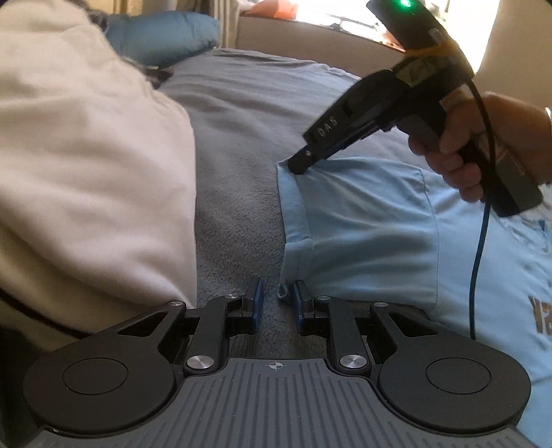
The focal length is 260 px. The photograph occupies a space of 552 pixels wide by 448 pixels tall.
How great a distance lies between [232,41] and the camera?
1179mm

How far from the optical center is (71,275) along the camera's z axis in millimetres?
76

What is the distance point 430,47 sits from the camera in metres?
0.101

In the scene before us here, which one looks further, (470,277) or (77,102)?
(470,277)

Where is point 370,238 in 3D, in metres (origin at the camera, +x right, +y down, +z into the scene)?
(0.071, 0.009, 0.188)

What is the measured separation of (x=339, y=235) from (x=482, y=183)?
0.382ft

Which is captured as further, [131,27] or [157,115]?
[131,27]

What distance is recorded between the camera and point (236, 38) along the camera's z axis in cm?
119.5

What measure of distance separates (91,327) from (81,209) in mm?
51

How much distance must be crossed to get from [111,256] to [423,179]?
0.999 ft

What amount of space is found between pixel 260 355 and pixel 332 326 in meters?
0.067

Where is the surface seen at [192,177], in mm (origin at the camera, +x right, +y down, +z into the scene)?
(-69, -40, 201)

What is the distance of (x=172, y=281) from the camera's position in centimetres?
11.3

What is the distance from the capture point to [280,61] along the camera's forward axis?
638mm

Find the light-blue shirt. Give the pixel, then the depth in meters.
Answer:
[365, 221], 0.204 meters

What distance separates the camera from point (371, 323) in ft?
0.281

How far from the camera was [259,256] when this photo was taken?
6.81 inches

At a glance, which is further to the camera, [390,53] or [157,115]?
[390,53]
